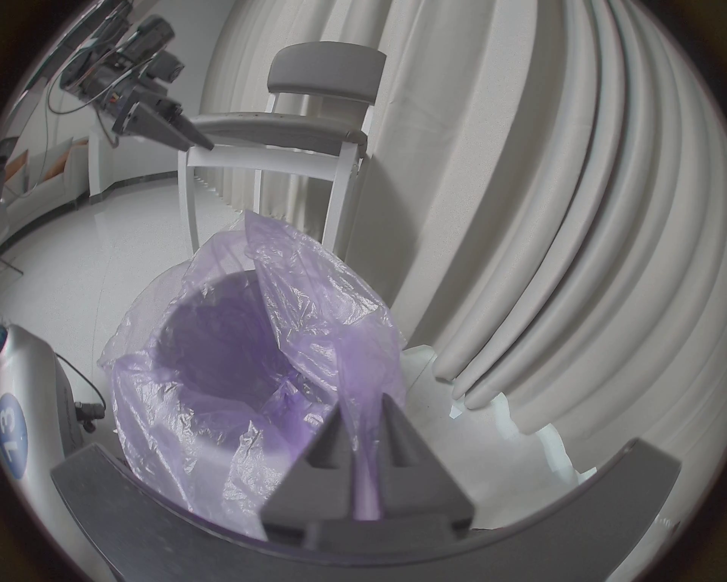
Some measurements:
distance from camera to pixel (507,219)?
~308 millimetres
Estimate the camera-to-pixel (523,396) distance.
~355 millimetres
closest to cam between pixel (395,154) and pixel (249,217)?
pixel (249,217)
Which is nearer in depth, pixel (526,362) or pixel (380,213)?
pixel (526,362)
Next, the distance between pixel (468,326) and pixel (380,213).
~307 millimetres
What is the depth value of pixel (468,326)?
~356 millimetres
